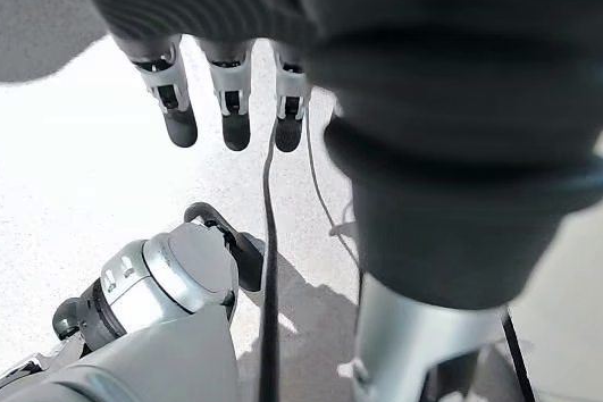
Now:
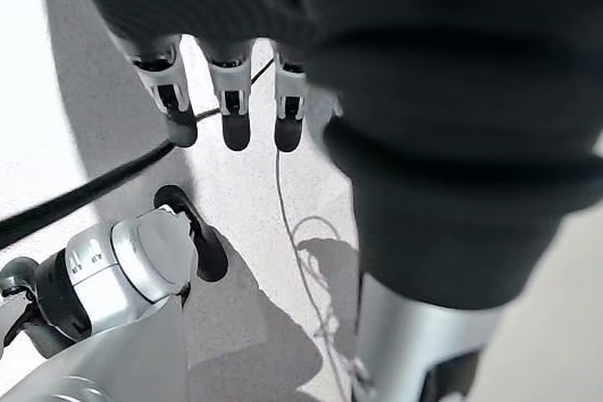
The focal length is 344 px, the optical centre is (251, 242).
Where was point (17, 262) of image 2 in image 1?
[68, 304]
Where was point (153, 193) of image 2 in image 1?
[183, 210]
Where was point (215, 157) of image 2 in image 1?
[237, 164]
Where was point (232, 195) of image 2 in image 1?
[261, 200]
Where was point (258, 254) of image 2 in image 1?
[298, 255]
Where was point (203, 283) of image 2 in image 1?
[248, 293]
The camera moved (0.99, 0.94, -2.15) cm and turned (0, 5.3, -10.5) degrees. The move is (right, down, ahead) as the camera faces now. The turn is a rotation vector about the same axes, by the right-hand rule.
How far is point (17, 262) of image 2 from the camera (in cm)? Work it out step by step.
Same point in image 1: (68, 304)
Lens distortion: small
With the camera's turn undone = (68, 304) rotated by (0, -5.3, 10.5) degrees = (16, 268)
Parallax in y = 268 - 262 = 6 px, too small to triangulate
Estimated depth: about 59.7 cm
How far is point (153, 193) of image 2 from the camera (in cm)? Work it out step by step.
Same point in image 1: (183, 210)
Lens distortion: small
With the camera's turn undone = (183, 210) rotated by (0, -5.3, 10.5) degrees = (157, 194)
Parallax in x = 157 - 153 = 4 px, too small to triangulate
Estimated depth: about 62.7 cm
